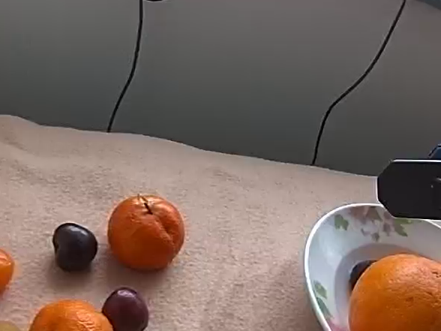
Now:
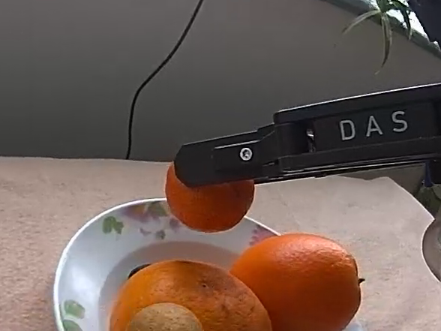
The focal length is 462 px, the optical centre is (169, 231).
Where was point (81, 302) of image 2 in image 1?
[323, 286]
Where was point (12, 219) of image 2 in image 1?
[241, 209]
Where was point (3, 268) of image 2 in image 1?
[240, 251]
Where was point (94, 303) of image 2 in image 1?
[331, 288]
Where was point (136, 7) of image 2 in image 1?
[333, 28]
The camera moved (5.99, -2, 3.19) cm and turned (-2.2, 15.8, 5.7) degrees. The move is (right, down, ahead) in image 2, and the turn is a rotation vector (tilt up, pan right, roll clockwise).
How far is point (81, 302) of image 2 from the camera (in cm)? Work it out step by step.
Match in image 1: (323, 286)
Lens distortion: too large to triangulate
Depth by eye ~ 22.1 cm
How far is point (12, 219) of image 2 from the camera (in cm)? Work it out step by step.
Match in image 1: (241, 209)
Lens distortion: too large to triangulate
Depth by eye ~ 28.0 cm
